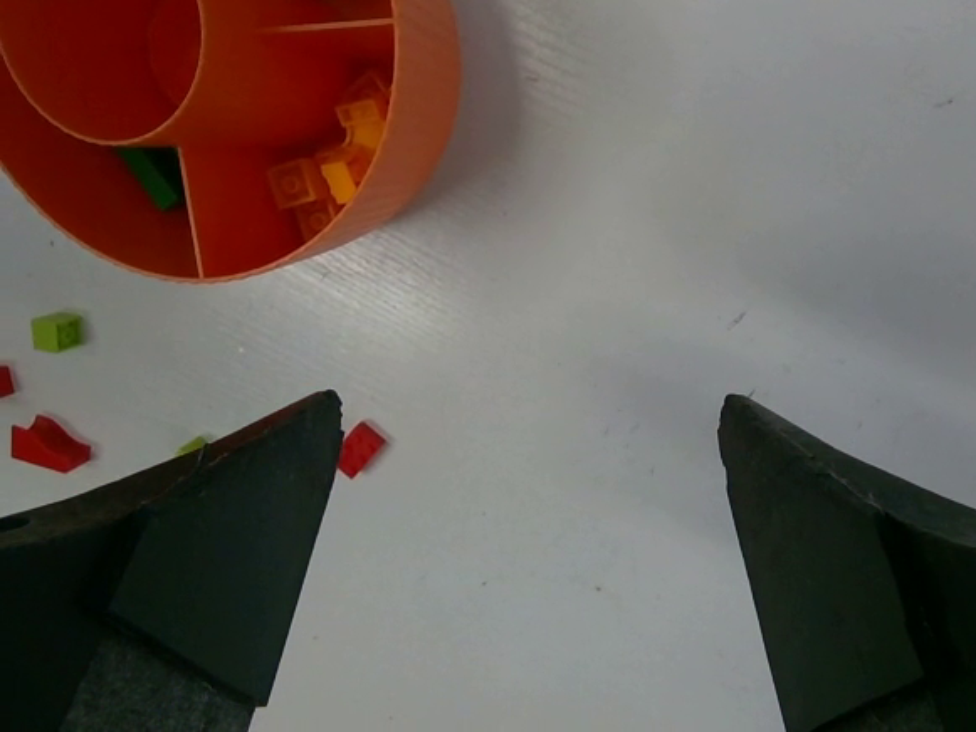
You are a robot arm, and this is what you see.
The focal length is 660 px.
The vertical direction in the picture that takes the green brick at (57, 333) to the red lego at (46, 445) is down.
Looking at the green brick at (57, 333), you'd find the gripper off to the right in this shot.
Side of the gripper the red lego at (46, 445) is on (as seen in the image): left
